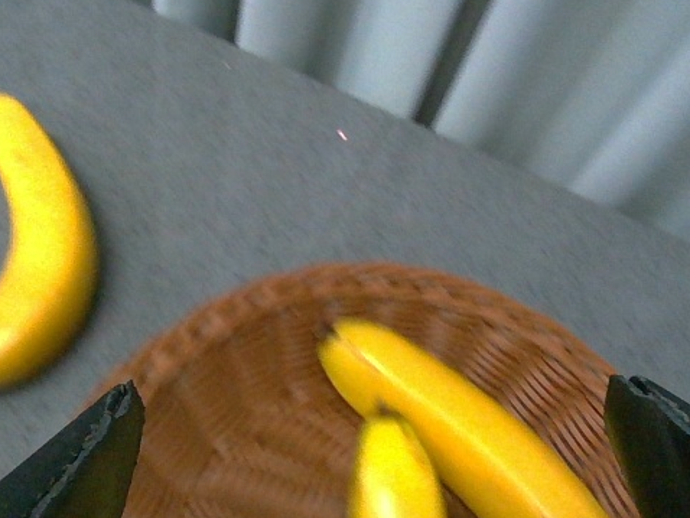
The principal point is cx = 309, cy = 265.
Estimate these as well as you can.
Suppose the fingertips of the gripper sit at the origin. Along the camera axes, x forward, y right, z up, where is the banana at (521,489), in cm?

(12.9, 7.7, -6.8)

